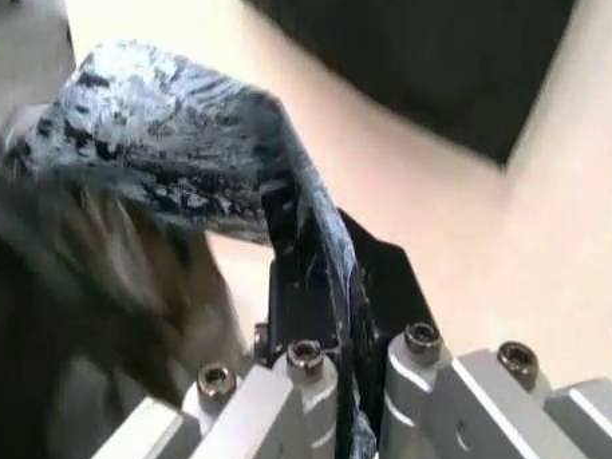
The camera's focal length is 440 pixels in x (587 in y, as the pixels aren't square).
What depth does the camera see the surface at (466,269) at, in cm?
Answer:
About 42.1 cm.
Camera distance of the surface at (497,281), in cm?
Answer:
It's 40.5 cm away.
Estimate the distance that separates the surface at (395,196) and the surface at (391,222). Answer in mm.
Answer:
Approximately 26 mm.
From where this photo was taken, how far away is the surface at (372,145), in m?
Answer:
About 0.439 m from the camera.
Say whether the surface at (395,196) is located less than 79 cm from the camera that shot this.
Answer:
Yes.
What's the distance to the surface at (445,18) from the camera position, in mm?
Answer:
Maybe 315 mm.
